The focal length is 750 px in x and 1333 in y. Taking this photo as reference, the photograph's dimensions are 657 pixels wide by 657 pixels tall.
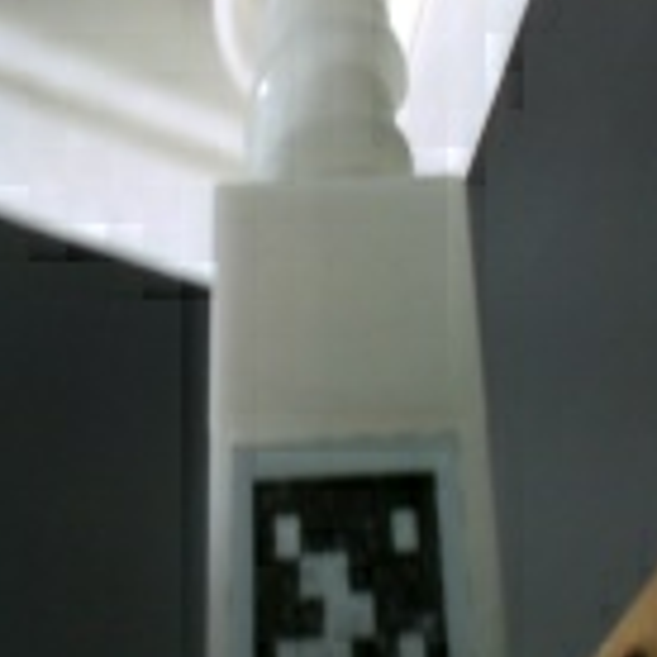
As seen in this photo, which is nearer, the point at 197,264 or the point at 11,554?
the point at 197,264

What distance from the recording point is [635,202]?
22.0 centimetres

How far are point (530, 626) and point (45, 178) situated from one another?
8.84 inches

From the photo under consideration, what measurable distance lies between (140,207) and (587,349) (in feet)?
0.479

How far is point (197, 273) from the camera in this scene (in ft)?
0.610

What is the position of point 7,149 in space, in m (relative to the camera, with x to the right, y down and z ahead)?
(-0.073, -0.023, 0.169)

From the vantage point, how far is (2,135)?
6.60 inches

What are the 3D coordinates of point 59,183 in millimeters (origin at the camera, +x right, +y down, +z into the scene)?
(-62, -19, 173)

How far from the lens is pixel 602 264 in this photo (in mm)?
229

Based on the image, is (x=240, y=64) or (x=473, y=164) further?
(x=473, y=164)

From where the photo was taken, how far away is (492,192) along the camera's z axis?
216mm

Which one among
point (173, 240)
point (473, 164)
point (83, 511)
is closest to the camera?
point (173, 240)

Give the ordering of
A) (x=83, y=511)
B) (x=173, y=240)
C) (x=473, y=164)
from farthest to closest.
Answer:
(x=83, y=511), (x=473, y=164), (x=173, y=240)

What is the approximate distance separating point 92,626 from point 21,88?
17.2 cm

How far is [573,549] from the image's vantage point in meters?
0.292

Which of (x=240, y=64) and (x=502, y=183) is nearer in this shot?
(x=240, y=64)

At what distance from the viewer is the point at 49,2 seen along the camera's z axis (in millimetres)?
176

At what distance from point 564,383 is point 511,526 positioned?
0.047 metres

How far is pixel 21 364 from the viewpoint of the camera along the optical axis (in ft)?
0.778

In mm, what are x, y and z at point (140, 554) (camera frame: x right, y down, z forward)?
(-72, 49, 284)

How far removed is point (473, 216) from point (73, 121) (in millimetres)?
112

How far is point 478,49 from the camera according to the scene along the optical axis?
16.2 cm

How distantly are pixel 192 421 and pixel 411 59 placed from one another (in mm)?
120
